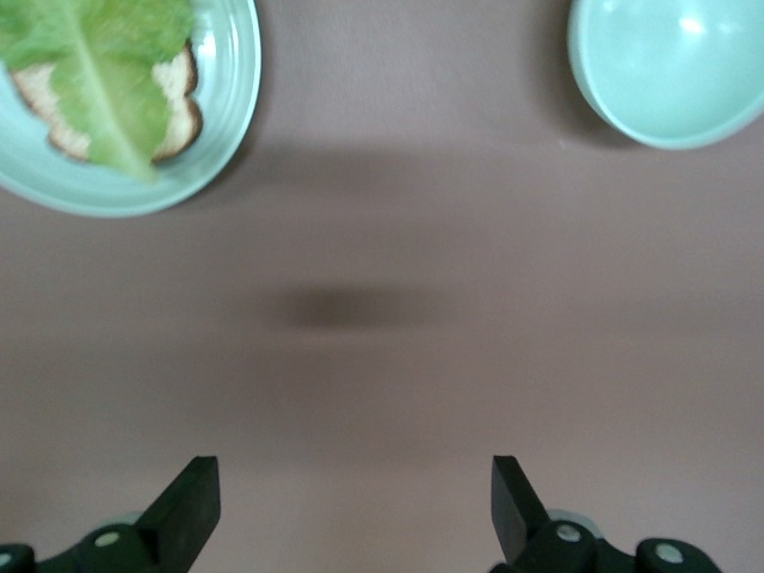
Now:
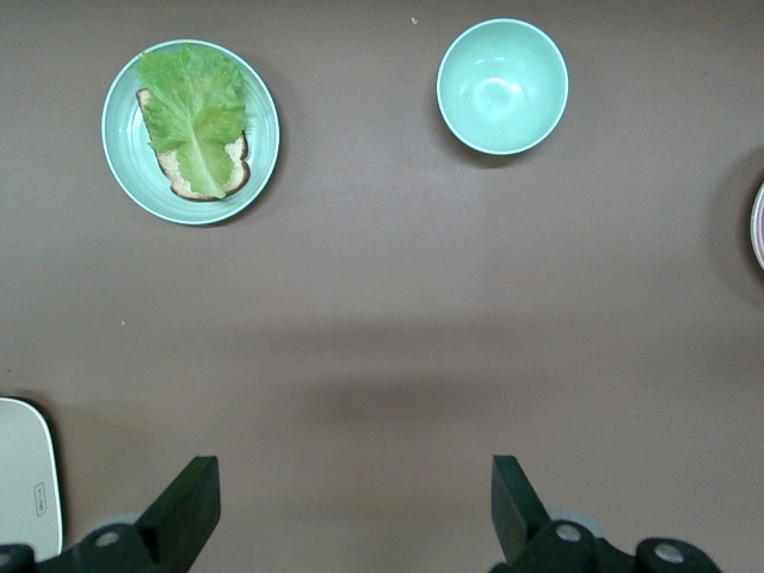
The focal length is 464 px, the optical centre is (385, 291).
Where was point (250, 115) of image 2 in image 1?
[199, 5]
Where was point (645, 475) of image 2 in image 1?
[699, 531]
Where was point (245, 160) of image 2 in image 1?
[193, 97]
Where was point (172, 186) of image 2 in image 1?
[51, 137]
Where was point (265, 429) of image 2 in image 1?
[234, 491]
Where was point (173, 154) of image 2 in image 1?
[44, 75]
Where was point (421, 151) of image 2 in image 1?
[507, 105]
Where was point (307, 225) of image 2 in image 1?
[304, 216]
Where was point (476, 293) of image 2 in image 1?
[551, 329]
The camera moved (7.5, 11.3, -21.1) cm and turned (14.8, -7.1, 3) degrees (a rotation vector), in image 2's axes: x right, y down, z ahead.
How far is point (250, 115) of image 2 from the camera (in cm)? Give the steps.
Match in image 1: (199, 5)
Lens distortion: small
With the camera's turn undone = (199, 5) rotated by (-14.8, 7.1, -3) degrees = (269, 165)
Disparity in y = 165 - 115 = 50 px
Pixels from centre = 165 - 291 = -126 px
Depth = (focal length · move down - pixels from centre · move ahead) / disparity = (464 · 11.3 - (-126) · (-21.1)) / 50 = (5243.2 - 2658.6) / 50 = 2584.6 / 50 = 51.7 cm
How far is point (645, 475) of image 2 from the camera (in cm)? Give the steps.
Match in image 1: (699, 531)
Lens distortion: small
With the camera's turn undone = (699, 531) rotated by (-14.8, 7.1, -3) degrees = (893, 729)
Disparity in y = 729 - 475 = 254 px
Pixels from centre = 729 - 291 = 438 px
Depth = (focal length · move down - pixels from centre · move ahead) / disparity = (464 · 11.3 - 438 · (-21.1)) / 254 = (5243.2 - (-9241.8)) / 254 = 14485 / 254 = 57.0 cm
